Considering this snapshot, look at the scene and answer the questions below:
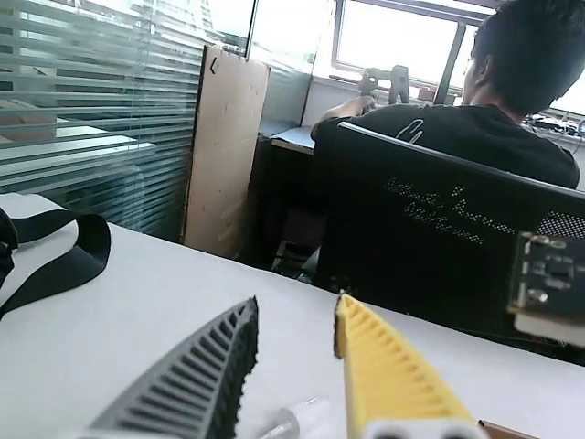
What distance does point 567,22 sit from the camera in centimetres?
64.3

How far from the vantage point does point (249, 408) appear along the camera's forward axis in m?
0.305

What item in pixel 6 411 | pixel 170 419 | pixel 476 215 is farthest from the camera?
pixel 476 215

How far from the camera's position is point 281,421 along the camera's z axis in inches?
11.75

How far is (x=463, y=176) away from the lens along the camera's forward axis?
54.8 centimetres

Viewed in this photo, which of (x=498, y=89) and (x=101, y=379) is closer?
(x=101, y=379)

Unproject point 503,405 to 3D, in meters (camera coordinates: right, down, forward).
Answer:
(0.180, 0.156, 0.354)

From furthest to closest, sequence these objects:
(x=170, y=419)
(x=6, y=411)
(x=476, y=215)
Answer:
1. (x=476, y=215)
2. (x=6, y=411)
3. (x=170, y=419)

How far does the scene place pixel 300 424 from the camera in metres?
0.298

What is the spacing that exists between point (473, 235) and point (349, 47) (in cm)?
214.1

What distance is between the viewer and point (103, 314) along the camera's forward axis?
15.24 inches

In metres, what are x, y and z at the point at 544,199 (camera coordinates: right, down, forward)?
(0.323, -0.030, 0.533)

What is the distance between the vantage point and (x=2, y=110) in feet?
2.135

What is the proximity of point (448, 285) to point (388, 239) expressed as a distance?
111 mm

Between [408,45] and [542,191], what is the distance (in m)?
2.074

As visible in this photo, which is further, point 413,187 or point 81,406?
point 413,187

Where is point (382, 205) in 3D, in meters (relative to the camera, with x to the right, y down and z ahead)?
(0.133, -0.026, 0.615)

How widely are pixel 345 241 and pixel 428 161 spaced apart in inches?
7.35

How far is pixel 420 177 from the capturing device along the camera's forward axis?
572 mm

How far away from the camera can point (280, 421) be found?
298 millimetres

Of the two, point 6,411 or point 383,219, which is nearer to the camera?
point 6,411

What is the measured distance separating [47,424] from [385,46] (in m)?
2.494

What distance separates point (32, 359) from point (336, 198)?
448mm
